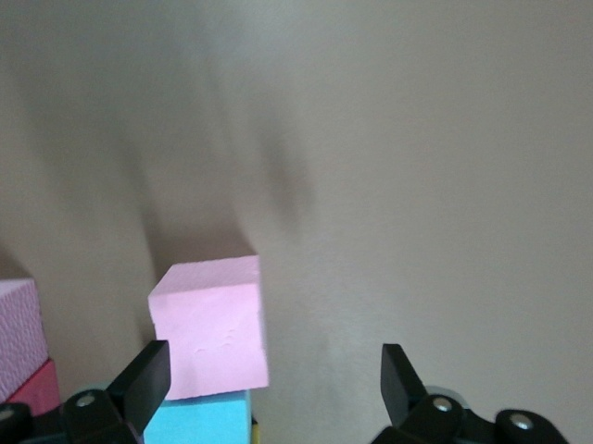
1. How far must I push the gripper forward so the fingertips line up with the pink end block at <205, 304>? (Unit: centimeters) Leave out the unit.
2.9
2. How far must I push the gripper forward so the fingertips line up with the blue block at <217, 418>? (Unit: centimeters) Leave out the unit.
3.4
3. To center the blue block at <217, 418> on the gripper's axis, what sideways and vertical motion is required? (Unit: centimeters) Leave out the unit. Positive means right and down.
[-3.6, 5.0]
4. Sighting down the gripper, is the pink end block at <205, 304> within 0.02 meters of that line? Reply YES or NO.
NO.
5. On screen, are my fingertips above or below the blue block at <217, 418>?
Above.
